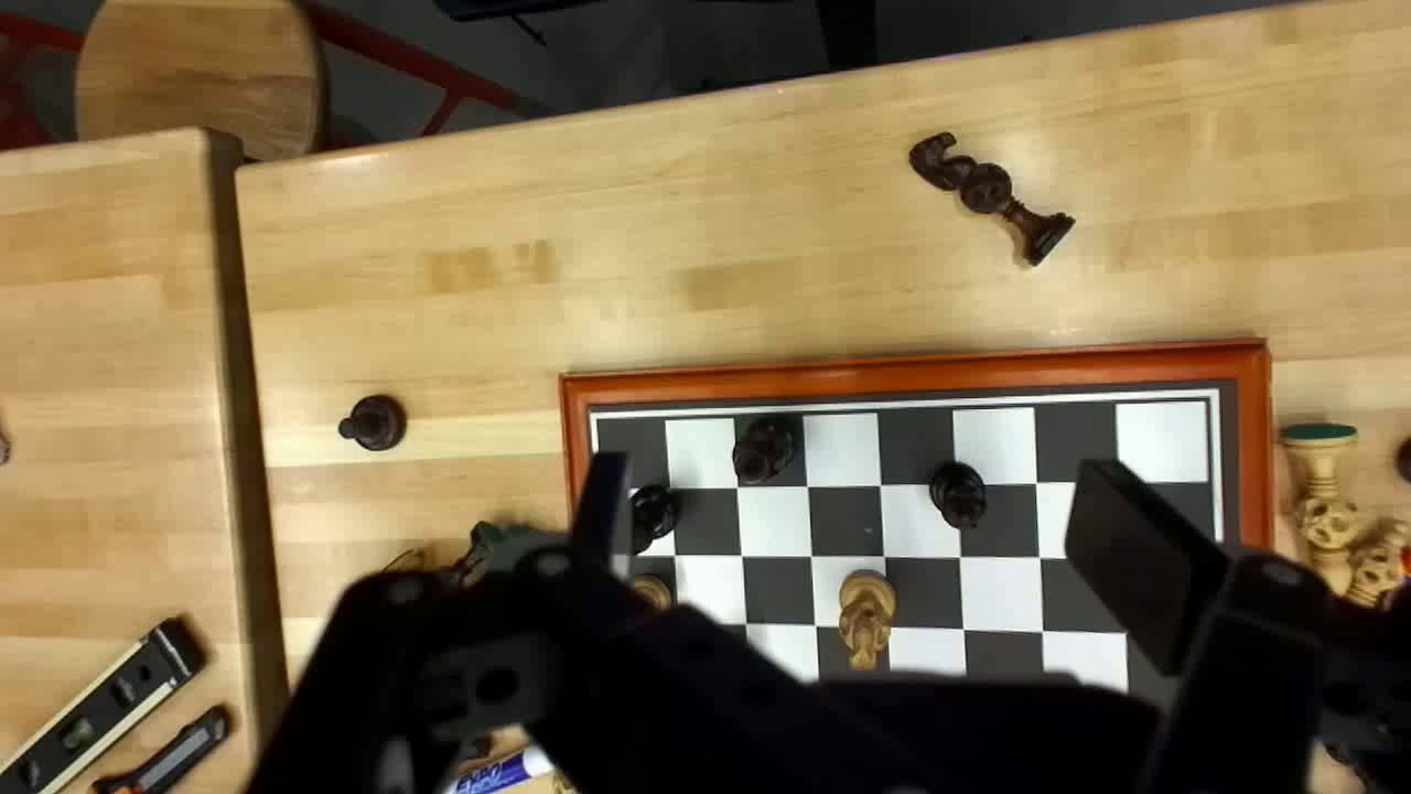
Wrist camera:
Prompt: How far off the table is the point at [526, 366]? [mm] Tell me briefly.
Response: Its height is 0 mm.

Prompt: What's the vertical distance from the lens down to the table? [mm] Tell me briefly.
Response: The camera is at 463 mm.

